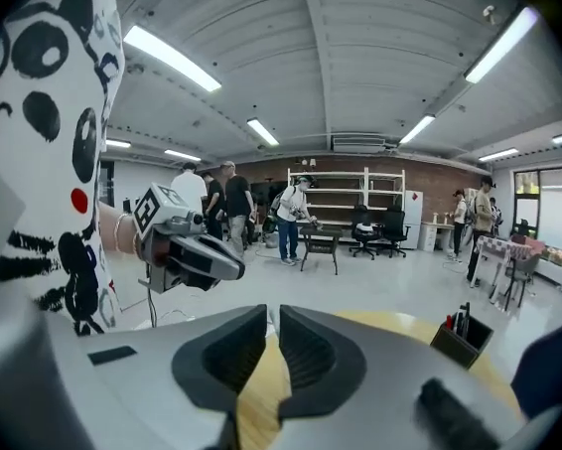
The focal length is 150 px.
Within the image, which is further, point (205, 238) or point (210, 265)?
point (205, 238)

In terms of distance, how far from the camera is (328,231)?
2.220 meters

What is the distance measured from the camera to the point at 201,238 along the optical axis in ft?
0.714

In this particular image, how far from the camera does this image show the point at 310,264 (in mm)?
2732

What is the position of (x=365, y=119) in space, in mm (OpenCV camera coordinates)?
(1894, -2329, 2750)

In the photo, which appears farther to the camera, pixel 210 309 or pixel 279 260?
pixel 279 260

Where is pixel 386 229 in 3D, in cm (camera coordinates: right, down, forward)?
(267.4, 10.1, 341.1)

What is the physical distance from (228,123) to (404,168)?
16.251 ft

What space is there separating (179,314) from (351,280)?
233.6 cm

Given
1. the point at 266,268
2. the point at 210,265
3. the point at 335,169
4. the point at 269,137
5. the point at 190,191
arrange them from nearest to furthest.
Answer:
the point at 210,265
the point at 190,191
the point at 266,268
the point at 269,137
the point at 335,169

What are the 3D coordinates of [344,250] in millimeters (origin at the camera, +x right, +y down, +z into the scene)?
(1530, 613, 3487)

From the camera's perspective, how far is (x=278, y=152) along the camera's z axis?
4.662 meters

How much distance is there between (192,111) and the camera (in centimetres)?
234.8

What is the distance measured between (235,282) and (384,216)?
3.728 meters

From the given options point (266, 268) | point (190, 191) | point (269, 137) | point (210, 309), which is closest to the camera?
point (210, 309)

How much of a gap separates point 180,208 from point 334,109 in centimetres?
351.6

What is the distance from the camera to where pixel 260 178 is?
492.9cm

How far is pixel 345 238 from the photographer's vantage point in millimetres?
4082

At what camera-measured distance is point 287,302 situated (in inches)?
64.40

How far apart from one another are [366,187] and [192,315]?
4.425 meters

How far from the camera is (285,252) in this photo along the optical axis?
2784 mm

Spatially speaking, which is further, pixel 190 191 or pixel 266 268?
pixel 266 268

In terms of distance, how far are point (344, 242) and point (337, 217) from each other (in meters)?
0.790
